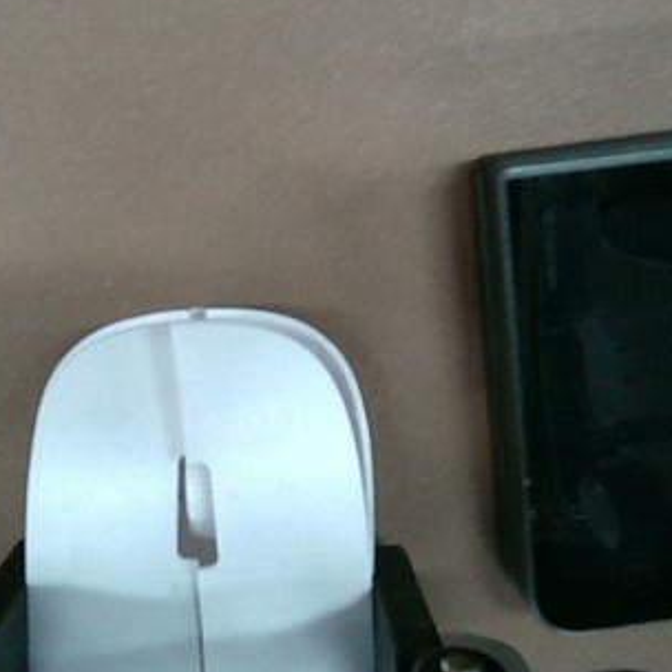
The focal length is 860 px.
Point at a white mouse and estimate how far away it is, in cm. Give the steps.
Position in the image: (200, 502)
Endpoints: (27, 565), (372, 559)
Apparent size = √((372 - 27)² + (565 - 559)²) = 345 px
Real size ≈ 5.4 cm
Depth = focal length · real size / apparent size = 860 · 5.4 / 345 = 13.5 cm
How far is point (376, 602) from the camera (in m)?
0.14
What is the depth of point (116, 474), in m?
0.13
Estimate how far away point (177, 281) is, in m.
0.15
